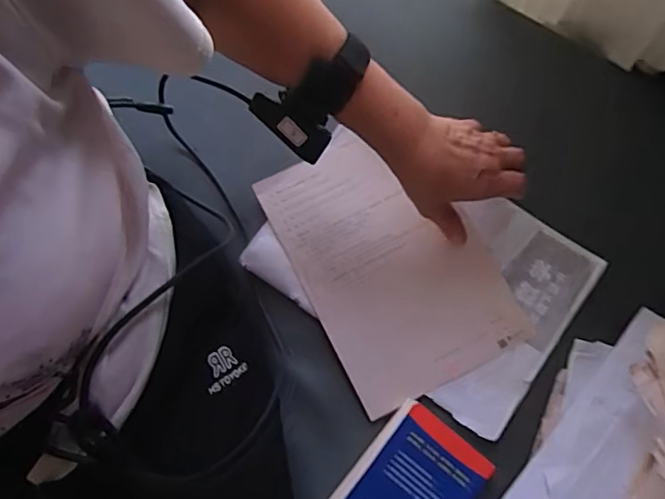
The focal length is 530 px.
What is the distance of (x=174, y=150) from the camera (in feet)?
1.80

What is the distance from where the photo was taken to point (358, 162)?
1.774 feet

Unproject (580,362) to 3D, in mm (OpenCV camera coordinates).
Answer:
(224, 103, 489)

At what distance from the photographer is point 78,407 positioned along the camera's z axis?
33.4 centimetres

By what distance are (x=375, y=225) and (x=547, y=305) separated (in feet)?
0.59

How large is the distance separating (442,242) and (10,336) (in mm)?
402

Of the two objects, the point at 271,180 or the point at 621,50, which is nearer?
the point at 271,180

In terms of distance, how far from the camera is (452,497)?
46.3 centimetres

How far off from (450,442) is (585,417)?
0.381ft

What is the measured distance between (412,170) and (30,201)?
0.966ft

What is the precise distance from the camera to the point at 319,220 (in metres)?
0.53

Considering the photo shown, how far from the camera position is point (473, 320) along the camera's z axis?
515mm

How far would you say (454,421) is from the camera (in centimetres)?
49.5

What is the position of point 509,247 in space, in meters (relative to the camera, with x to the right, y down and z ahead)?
(0.173, -0.002, 0.530)

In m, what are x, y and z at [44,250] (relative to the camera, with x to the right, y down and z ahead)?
(-0.120, 0.001, 0.216)

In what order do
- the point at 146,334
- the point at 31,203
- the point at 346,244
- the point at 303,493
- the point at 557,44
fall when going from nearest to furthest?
1. the point at 31,203
2. the point at 146,334
3. the point at 303,493
4. the point at 346,244
5. the point at 557,44

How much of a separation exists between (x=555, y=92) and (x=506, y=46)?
76mm

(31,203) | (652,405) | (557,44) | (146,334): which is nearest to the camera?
(31,203)

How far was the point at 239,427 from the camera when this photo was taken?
401mm

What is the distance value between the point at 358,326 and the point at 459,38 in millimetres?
357

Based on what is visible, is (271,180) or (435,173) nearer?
(435,173)

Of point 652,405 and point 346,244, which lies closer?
point 652,405

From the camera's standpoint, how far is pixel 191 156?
21.75 inches
